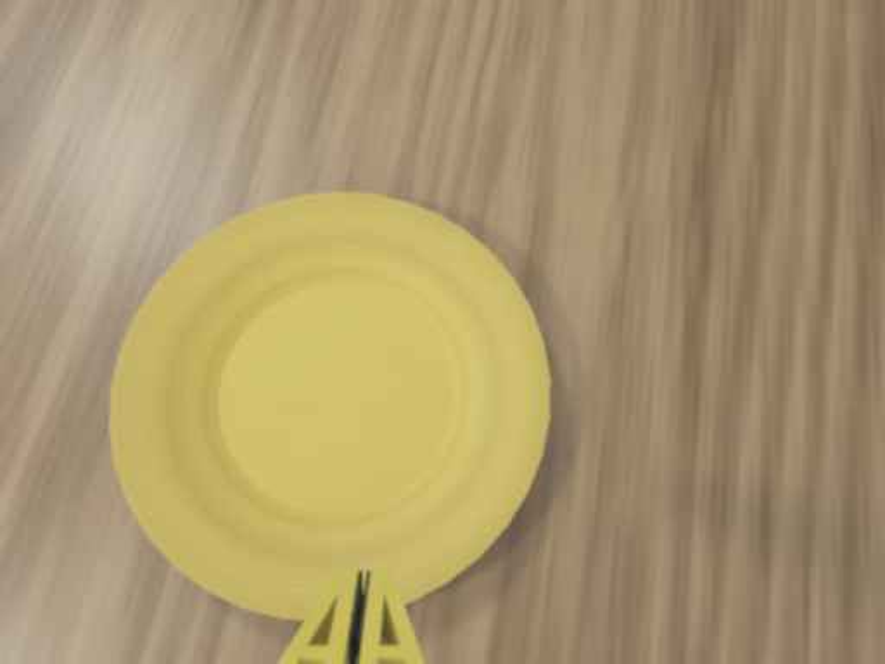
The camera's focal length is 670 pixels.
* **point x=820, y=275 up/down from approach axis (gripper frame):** Up 4.2 cm.
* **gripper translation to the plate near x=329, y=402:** Left 2.2 cm, up 0.1 cm, forward 11.3 cm.
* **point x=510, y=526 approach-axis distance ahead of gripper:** 9.1 cm.
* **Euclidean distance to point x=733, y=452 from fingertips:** 16.5 cm.
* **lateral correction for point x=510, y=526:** Right.
